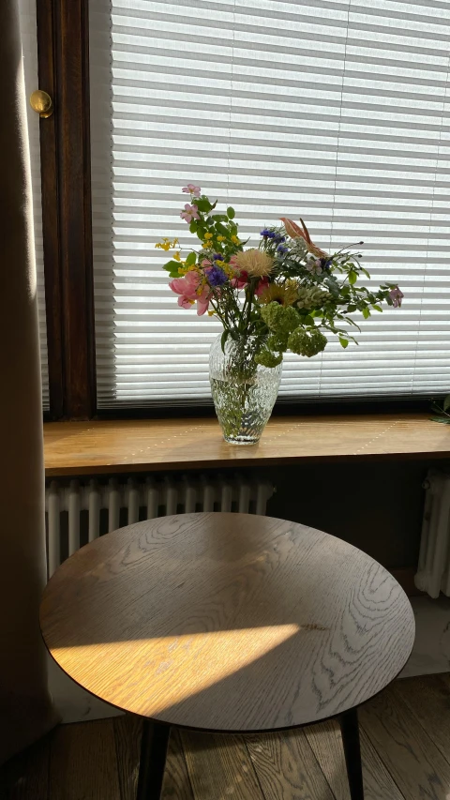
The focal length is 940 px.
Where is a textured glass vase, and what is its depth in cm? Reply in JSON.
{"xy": [242, 389], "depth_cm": 213.2}
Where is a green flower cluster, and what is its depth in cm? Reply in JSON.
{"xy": [288, 335], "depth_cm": 196.0}
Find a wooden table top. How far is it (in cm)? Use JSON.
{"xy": [227, 623], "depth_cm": 162.5}
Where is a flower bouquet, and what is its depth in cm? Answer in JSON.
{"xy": [264, 304], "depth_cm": 201.4}
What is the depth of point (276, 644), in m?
1.581
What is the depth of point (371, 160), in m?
2.413
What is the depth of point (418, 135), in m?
2.444
